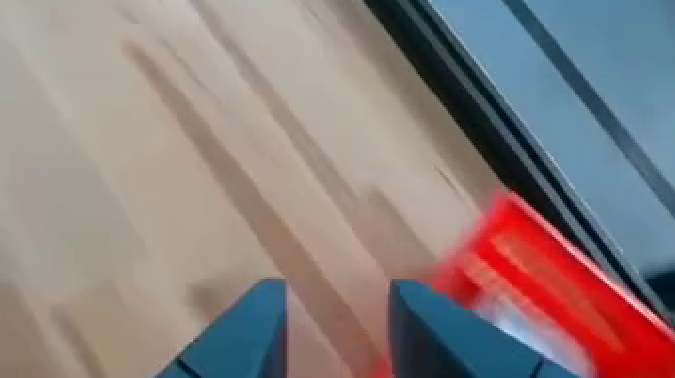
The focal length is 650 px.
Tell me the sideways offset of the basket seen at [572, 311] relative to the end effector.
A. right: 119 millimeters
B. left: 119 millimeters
A. right: 119 millimeters

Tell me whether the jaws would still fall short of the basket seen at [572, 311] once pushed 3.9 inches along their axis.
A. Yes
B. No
A. Yes

